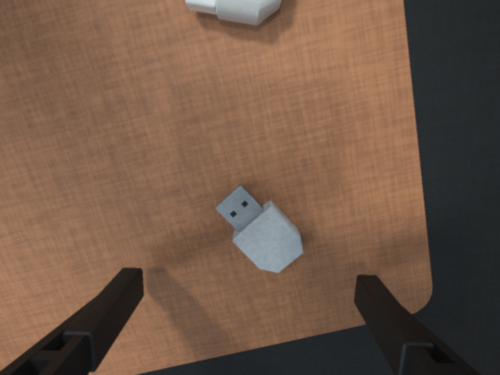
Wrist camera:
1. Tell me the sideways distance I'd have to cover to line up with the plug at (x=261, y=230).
My estimate is 4 mm right.
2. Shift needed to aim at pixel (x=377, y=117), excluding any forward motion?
Approximately 44 mm right and 57 mm up.
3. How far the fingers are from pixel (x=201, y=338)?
Pixel (x=201, y=338) is 38 mm away.
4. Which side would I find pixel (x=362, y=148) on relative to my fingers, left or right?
I'm going with right.
